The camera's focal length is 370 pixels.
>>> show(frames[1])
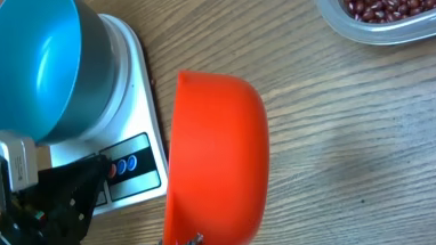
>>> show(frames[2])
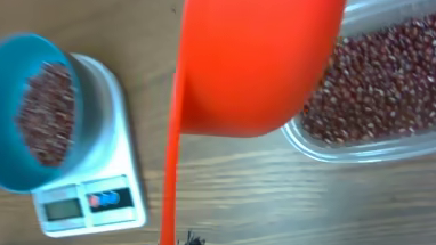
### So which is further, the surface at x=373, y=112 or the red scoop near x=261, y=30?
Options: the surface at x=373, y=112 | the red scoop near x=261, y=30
the surface at x=373, y=112

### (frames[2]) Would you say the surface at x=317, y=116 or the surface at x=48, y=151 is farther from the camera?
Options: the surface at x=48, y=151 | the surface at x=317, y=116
the surface at x=48, y=151

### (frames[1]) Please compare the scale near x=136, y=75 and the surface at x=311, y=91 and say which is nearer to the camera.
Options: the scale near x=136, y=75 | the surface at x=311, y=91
the surface at x=311, y=91

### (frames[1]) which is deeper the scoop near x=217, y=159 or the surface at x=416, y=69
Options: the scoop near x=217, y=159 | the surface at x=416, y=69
the surface at x=416, y=69

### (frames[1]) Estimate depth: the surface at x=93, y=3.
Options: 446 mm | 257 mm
446 mm

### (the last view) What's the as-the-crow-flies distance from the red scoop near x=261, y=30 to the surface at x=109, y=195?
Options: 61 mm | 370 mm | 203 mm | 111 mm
370 mm

